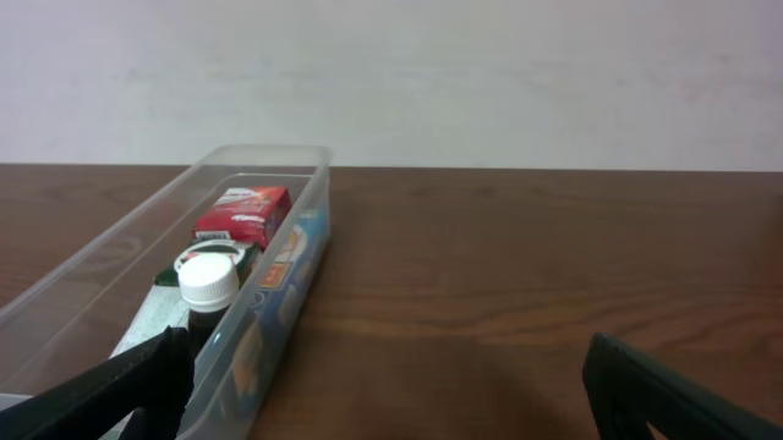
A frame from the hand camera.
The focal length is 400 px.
If I wanted my jaws lined up with the container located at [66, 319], how far would I slide sideways? Answer in mm. A rough figure will do.

206 mm left.

how far till the fingertips are even with the container
Answer in mm. A rough figure will do.

129 mm.

